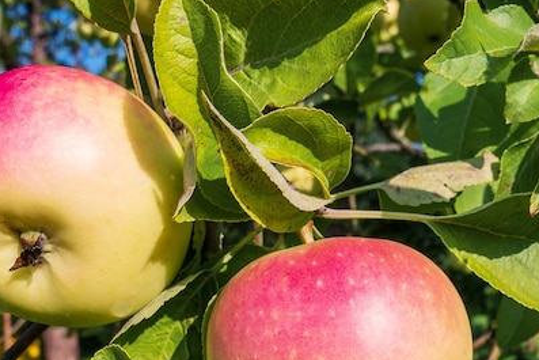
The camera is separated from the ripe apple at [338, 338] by 29 cm.
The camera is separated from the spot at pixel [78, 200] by 31 cm.
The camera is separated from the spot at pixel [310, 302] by 30 cm.
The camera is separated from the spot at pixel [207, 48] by 29 cm.
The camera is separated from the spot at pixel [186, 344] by 34 cm.
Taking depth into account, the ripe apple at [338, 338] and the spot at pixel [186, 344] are 7 cm apart.
